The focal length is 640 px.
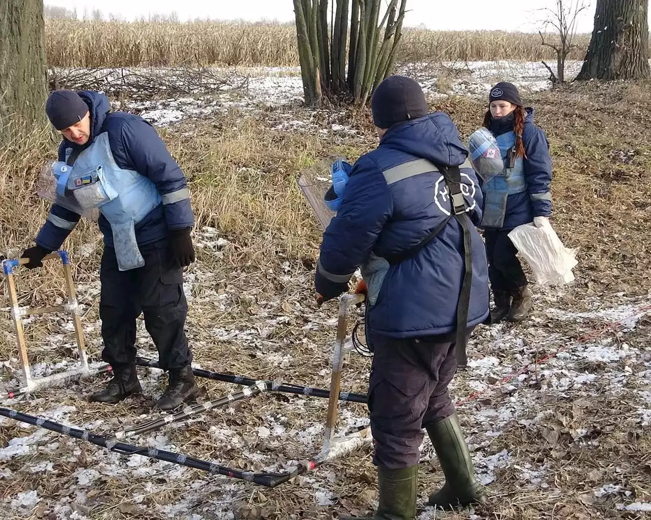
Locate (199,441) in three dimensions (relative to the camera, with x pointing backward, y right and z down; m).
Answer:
(-3.88, -0.76, 1.10)

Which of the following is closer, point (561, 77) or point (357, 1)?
point (357, 1)

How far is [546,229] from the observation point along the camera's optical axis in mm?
4828

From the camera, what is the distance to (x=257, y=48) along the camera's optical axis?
15000 mm

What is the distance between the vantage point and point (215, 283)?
6188 millimetres

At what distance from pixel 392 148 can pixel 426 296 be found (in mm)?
612

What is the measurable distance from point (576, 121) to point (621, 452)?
9.35 meters

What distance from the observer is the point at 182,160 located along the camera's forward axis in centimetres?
766

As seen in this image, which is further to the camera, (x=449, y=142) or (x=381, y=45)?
(x=381, y=45)

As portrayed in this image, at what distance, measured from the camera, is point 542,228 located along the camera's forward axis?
4848 millimetres

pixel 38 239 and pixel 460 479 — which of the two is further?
pixel 38 239

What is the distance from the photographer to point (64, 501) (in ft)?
10.9

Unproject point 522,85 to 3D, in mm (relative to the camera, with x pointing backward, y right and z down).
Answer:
(-14828, 4555, -4037)

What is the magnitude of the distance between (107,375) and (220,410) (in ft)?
3.52

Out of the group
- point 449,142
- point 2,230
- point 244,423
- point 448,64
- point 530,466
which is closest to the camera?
point 449,142

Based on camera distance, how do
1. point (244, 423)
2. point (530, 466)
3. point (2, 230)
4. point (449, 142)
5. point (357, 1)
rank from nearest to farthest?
point (449, 142), point (530, 466), point (244, 423), point (2, 230), point (357, 1)

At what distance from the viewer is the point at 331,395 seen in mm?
3363

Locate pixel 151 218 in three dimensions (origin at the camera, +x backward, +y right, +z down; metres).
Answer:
(-3.90, -1.06, -0.26)

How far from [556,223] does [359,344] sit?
503 cm

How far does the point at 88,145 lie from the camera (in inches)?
149

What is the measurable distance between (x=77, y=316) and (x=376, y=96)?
2903 mm

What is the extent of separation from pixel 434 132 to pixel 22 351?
325 centimetres

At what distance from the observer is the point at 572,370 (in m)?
4.45
